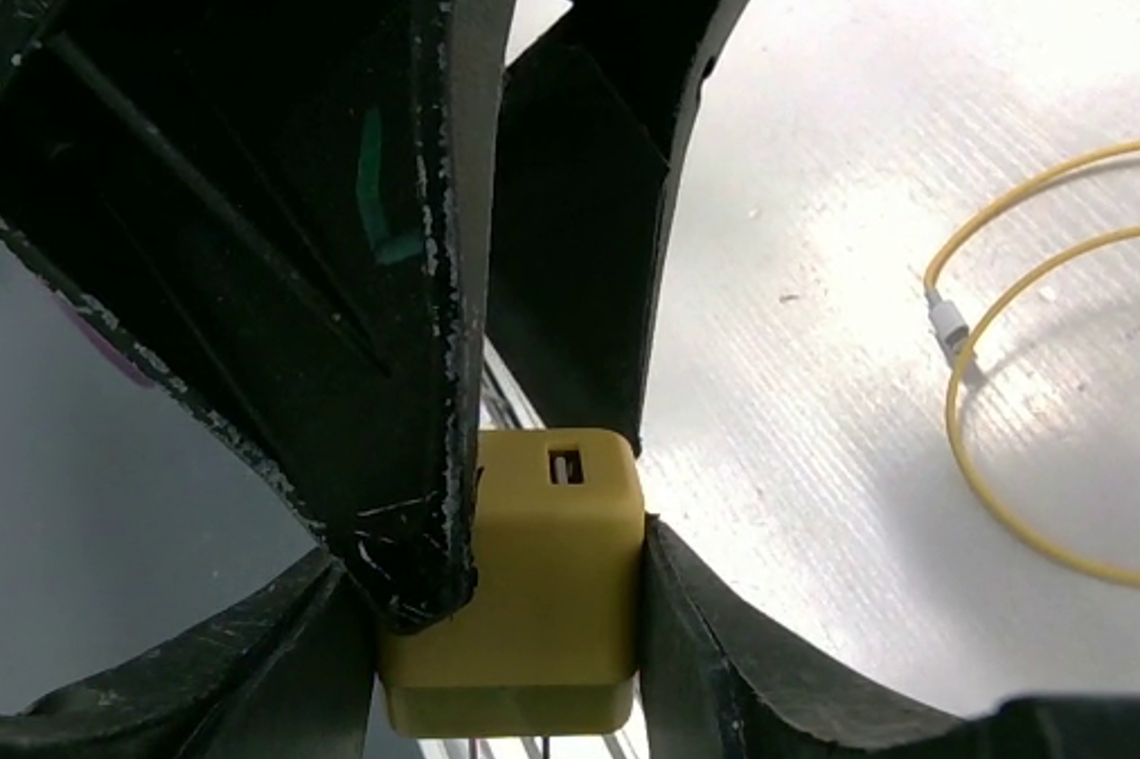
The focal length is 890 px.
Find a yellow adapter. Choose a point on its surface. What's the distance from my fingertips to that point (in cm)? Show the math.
Where the fingertips would meet: pixel (508, 538), depth ≈ 14.9 cm
Yellow adapter: pixel (535, 658), depth ≈ 12.8 cm
Forward = object depth − fingertip depth = 12.8 − 14.9 = -2.1 cm
Right of the fingertips ≈ 0.4 cm
Down from the fingertips ≈ 1.5 cm
Straight-line distance = √(forward² + right² + down²) = √((-2.1)² + 0.4² + 1.5²) = 2.6 cm
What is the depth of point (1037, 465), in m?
0.27
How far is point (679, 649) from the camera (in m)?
0.10
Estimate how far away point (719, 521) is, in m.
0.31
